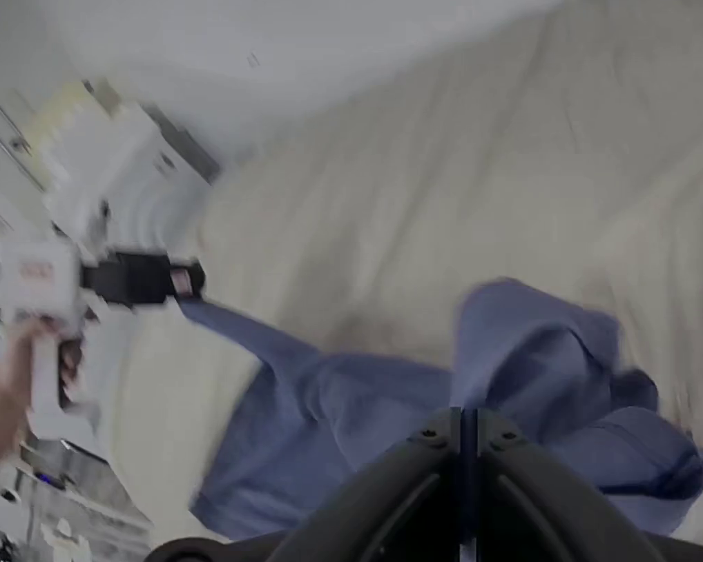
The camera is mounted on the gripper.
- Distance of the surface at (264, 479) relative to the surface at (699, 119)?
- 63.2 cm.
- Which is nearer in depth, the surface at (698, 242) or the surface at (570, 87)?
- The surface at (698, 242).
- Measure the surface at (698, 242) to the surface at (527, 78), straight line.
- 42.8 cm.
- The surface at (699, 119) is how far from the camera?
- 26.6 cm.
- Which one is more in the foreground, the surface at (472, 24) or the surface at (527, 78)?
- The surface at (527, 78).
